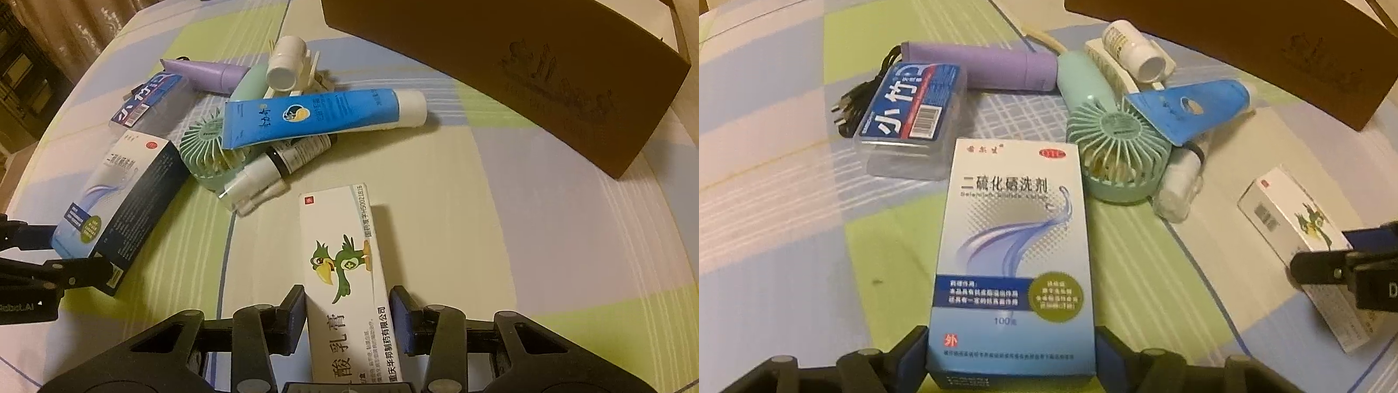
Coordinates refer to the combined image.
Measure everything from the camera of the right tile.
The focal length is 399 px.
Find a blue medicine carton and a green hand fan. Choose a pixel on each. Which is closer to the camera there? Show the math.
Blue medicine carton: at (1013, 246), depth ~ 16.0 cm
Green hand fan: at (1117, 151), depth ~ 20.8 cm
Depths: 16.0 < 20.8
Closer to the camera: blue medicine carton
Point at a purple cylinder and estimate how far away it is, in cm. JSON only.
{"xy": [992, 68], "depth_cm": 25.9}
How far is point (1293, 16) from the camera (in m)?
0.24
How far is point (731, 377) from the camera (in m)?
0.16
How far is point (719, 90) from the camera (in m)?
0.29
